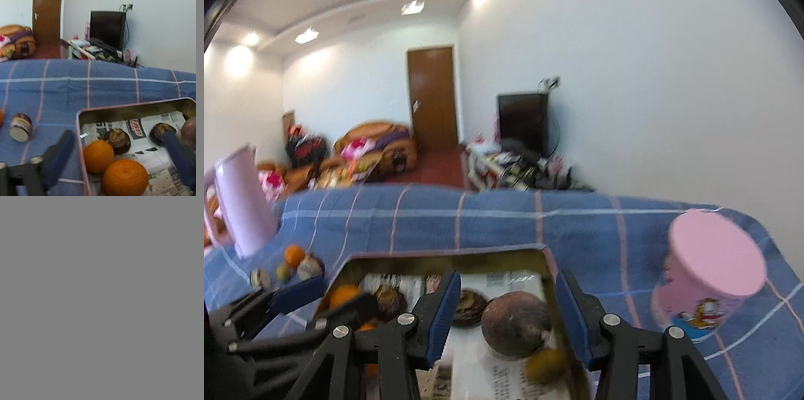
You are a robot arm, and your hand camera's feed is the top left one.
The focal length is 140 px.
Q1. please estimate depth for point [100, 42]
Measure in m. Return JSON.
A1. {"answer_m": 1.736}

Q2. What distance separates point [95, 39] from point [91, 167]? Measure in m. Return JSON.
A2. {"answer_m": 1.928}

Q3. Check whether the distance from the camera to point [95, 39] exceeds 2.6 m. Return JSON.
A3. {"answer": false}

